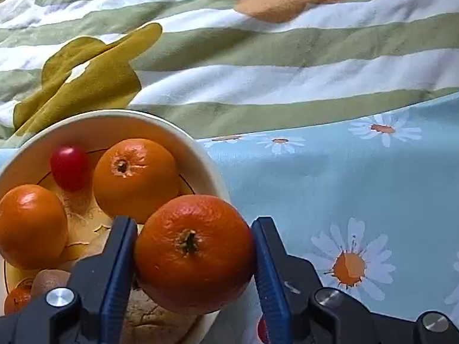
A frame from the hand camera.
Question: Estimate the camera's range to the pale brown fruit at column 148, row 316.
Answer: approx. 6.4 in

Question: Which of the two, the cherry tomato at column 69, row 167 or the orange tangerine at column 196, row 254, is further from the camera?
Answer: the cherry tomato

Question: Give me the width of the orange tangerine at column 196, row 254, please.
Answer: approx. 1.4 in

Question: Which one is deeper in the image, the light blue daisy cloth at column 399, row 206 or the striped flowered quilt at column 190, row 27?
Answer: the striped flowered quilt

